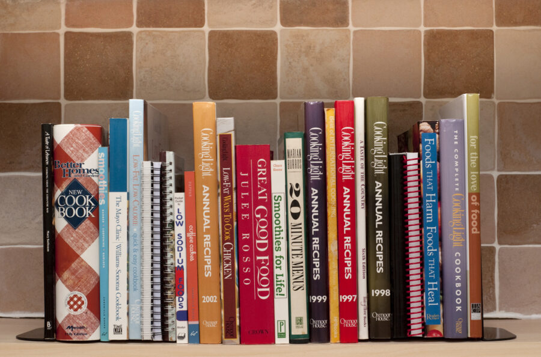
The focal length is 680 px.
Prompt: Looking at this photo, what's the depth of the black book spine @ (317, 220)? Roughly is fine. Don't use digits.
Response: eighty centimetres

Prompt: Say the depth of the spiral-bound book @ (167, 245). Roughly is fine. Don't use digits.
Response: eighty-one centimetres

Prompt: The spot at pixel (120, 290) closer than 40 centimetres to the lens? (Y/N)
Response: N

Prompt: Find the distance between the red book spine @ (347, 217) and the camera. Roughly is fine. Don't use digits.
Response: eighty centimetres

